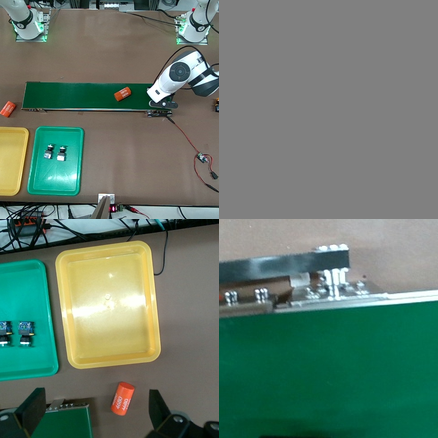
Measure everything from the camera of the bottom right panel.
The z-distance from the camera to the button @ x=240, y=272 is 17.4 cm.
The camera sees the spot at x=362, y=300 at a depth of 16.6 cm.
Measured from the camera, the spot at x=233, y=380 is 17.4 cm away.
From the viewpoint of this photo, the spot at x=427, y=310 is 16.8 cm away.
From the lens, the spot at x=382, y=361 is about 17.3 cm away.
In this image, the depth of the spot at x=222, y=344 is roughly 16.9 cm.
